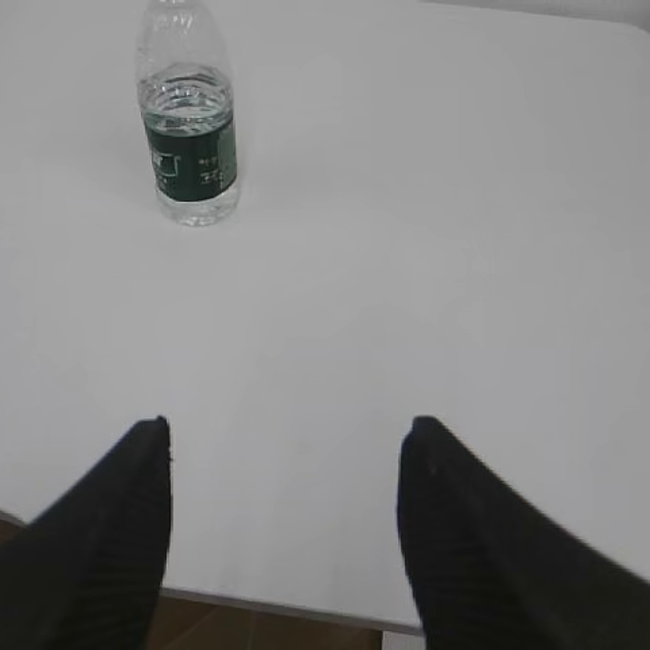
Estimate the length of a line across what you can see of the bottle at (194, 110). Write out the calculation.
Physical size ≈ 5.7 cm
Opposite edges: (141, 115), (233, 108)
Apparent size = √((233 − 141)² + (115 − 108)²) = 92 px
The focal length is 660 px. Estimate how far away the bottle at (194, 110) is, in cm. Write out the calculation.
Depth = focal length × physical size / apparent size = 660 × 5.7 / 92 = 40.9 cm
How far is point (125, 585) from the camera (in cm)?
8.9
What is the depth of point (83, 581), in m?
0.072
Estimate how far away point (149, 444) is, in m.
0.104
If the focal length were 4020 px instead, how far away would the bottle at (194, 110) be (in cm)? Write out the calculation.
Depth = focal length × physical size / apparent size = 4020 × 5.7 / 92 = 249.1 cm
